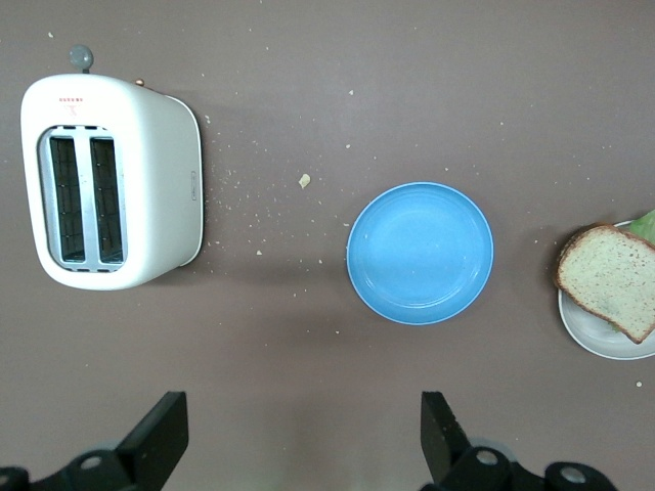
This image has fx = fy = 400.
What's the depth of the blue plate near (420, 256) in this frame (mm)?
It's roughly 562 millimeters from the lens.
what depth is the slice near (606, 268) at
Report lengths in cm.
Estimated at 50.5 centimeters.
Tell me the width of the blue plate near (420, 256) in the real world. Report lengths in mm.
I'd put it at 199 millimeters.
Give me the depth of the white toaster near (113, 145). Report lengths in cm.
Roughly 42.1 centimeters from the viewpoint.
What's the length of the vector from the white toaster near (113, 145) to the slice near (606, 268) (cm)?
Approximately 60.8 centimeters.
